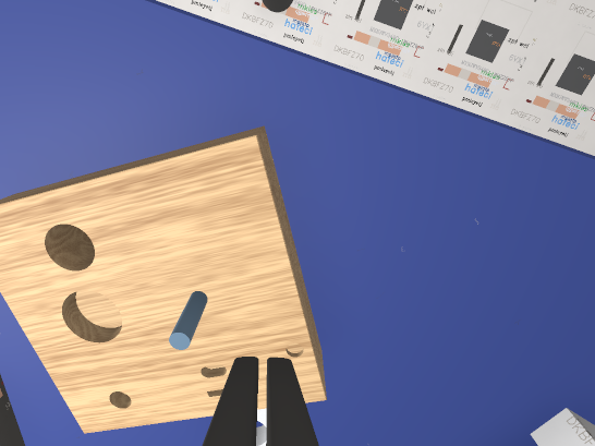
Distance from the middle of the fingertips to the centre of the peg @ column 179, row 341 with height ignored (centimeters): 6.8
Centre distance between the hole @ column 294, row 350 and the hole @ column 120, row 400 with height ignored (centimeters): 13.1
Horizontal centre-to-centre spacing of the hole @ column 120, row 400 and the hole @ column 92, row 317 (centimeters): 6.9
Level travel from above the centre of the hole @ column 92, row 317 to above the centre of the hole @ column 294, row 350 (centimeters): 13.0
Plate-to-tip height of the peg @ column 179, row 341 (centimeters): 4.0
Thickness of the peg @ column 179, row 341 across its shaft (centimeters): 1.1
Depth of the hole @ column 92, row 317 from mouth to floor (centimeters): 1.6
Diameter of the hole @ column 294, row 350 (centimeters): 1.1
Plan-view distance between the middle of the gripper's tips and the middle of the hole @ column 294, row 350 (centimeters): 8.3
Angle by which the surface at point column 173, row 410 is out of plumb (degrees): 90
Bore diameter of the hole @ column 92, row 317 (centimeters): 3.9
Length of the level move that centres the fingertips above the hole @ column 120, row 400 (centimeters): 17.2
